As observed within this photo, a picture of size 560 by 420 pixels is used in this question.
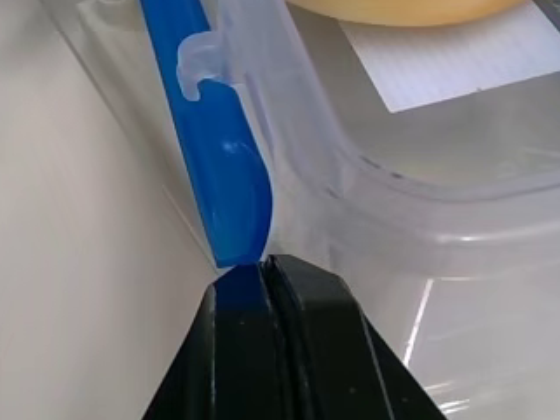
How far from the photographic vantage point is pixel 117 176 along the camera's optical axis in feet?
0.668

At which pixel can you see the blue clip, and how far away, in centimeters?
(168, 33), 12.6 centimeters

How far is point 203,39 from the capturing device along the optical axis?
115 mm

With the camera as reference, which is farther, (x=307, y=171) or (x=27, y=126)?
(x=27, y=126)

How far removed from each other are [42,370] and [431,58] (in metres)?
0.133

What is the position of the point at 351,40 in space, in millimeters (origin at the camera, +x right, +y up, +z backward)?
(21, 50, -207)

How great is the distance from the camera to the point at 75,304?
17.9 centimetres

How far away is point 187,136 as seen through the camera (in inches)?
4.50

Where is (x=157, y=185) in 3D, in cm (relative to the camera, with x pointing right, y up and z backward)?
(-3.6, 0.7, -20.1)

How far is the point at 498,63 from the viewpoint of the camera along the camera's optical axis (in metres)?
0.194

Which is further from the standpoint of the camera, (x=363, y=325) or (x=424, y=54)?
(x=424, y=54)

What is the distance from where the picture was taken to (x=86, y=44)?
0.236m

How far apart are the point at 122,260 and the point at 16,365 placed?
0.039m

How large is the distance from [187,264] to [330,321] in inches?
4.63

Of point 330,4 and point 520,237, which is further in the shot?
point 330,4

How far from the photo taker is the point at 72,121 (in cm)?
21.7

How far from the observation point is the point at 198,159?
0.365ft

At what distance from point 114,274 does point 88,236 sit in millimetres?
16
